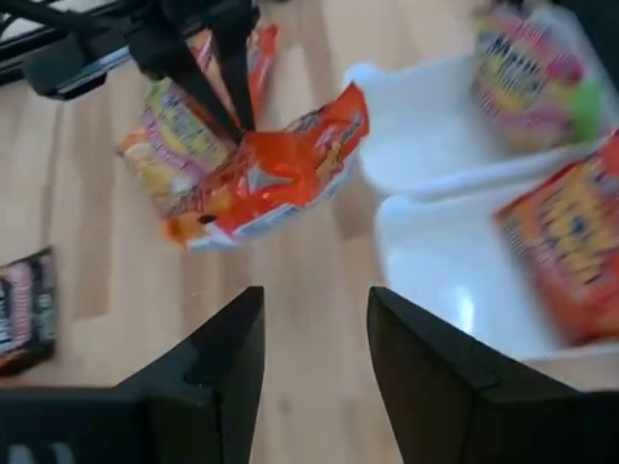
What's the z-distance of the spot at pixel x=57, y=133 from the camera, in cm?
56.6 cm

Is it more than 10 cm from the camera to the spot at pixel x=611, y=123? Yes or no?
Yes

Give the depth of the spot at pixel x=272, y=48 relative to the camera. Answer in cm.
51.6 cm

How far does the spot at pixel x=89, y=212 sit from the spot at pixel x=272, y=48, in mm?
307 mm

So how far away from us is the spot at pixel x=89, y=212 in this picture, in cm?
50.4 cm

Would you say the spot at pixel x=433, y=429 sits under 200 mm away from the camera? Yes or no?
Yes

